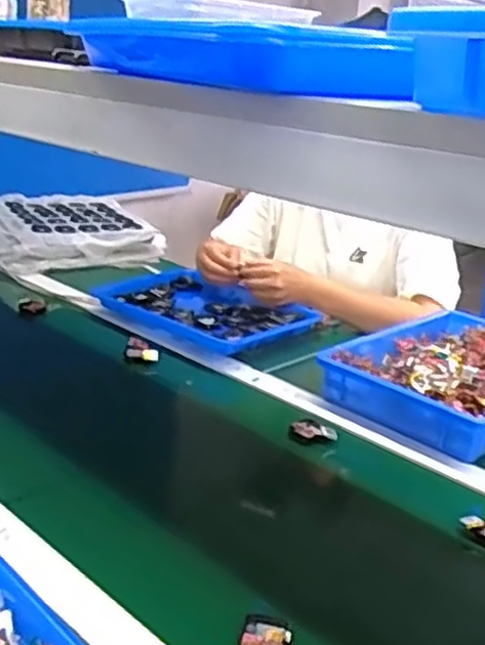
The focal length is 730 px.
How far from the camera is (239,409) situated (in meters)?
1.116

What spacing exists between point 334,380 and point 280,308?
25.3cm

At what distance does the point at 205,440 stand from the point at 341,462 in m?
1.230

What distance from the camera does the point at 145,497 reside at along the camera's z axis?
2.096m

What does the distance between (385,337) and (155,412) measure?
99.3 centimetres

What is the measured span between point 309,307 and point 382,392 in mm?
300

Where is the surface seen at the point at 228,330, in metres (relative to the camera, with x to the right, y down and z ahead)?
(-0.022, 0.011, 1.096)

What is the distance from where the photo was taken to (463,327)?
3.736ft

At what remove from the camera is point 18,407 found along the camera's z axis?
5.649ft

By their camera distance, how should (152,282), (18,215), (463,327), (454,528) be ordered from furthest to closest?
1. (18,215)
2. (152,282)
3. (463,327)
4. (454,528)

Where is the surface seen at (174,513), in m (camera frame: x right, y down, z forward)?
(-0.195, 0.549, 2.141)

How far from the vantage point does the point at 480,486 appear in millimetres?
804

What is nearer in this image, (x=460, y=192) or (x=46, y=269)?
(x=460, y=192)

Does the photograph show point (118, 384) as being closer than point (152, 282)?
No

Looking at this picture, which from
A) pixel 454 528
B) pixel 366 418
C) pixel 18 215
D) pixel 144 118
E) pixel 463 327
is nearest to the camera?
pixel 144 118

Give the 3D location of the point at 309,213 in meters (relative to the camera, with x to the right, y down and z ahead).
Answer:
(0.123, -0.203, 1.355)

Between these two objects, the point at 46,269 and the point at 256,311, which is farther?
the point at 46,269

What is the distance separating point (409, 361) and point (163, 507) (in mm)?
1276

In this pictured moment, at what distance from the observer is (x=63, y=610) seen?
2.351ft

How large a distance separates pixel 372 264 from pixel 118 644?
2.491 ft

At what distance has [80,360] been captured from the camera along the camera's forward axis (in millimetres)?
1760

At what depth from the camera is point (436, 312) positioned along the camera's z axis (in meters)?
1.173

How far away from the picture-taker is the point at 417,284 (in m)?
1.188
